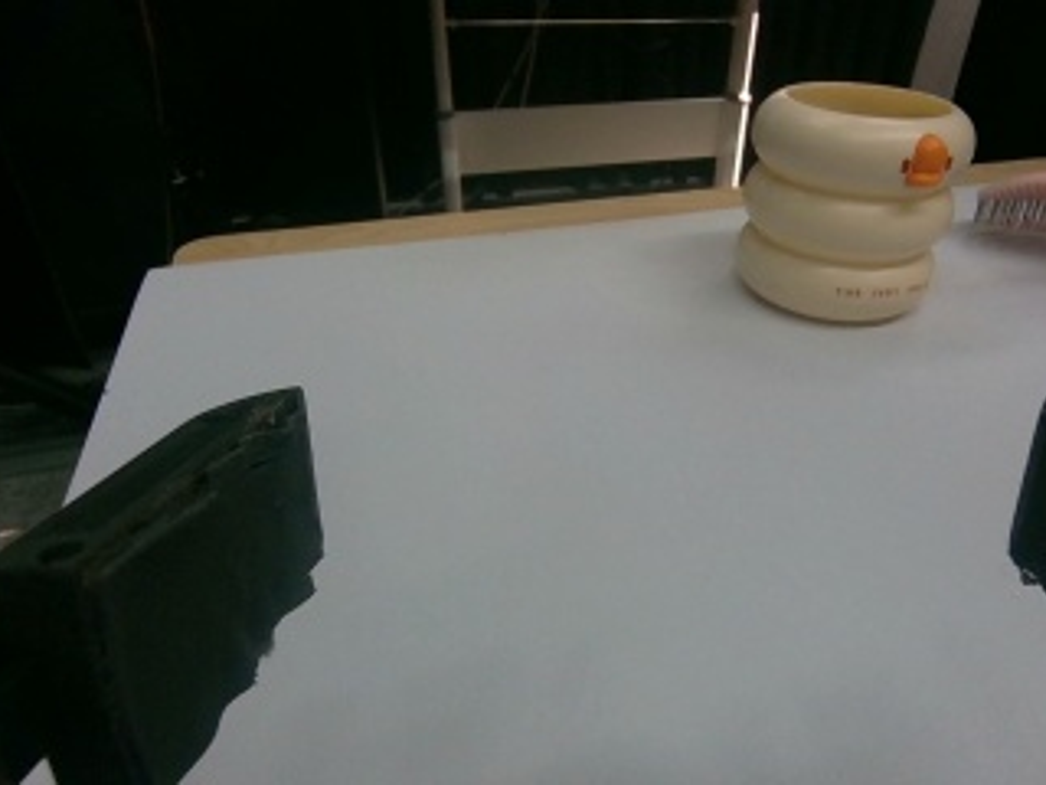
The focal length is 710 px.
> Before the grasp: does the cream ringed cup fit within a 0.2 m grip aperture? Answer yes or no.
Yes.
> Checking: how far is the cream ringed cup from my camera right now? (in metres)
0.323 m.
